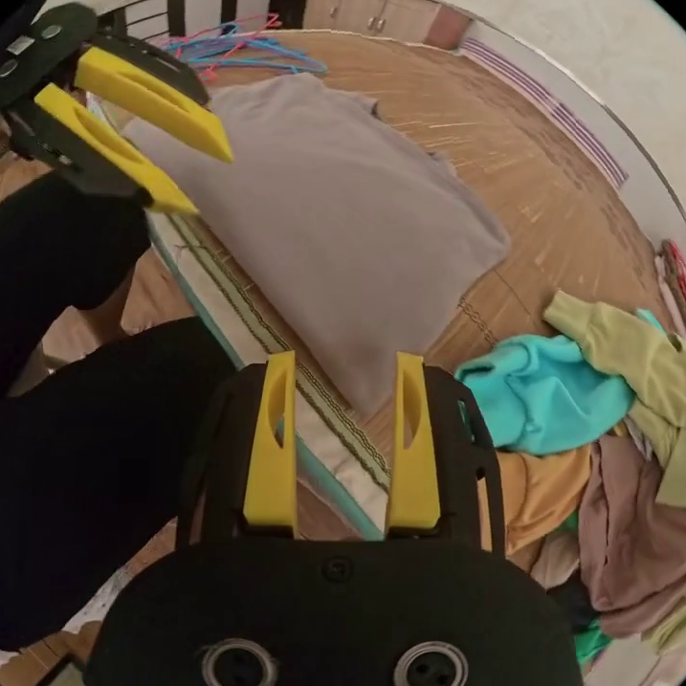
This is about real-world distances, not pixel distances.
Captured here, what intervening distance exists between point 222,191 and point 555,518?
1.540 feet

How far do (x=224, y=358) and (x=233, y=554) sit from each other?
17.1 cm

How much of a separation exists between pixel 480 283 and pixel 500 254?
0.080 metres

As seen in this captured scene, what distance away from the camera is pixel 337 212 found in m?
0.263

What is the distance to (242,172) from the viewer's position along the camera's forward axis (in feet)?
0.812

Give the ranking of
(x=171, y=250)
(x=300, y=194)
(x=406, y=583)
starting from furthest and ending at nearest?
(x=300, y=194)
(x=171, y=250)
(x=406, y=583)

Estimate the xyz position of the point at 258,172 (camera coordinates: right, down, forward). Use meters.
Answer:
(-0.089, -0.185, 0.252)

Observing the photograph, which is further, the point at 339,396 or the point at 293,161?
the point at 293,161

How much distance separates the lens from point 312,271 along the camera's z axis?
0.232 meters

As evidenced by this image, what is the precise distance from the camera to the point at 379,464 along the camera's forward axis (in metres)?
0.200

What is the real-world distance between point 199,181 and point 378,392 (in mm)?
279

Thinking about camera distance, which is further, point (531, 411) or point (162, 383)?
point (531, 411)

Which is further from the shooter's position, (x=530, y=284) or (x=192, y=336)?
(x=530, y=284)

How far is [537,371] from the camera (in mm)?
242

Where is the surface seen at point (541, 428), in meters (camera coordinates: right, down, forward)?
(0.194, 0.079, 0.213)

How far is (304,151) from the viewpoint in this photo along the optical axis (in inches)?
10.88

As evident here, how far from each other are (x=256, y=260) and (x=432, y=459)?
0.690 ft

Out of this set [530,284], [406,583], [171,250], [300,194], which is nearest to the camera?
[406,583]

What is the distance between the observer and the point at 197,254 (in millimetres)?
213

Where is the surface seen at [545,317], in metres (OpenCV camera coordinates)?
(0.276, -0.039, 0.308)

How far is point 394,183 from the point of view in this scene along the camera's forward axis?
294mm

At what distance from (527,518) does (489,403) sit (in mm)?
119

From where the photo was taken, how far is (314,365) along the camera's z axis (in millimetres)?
210
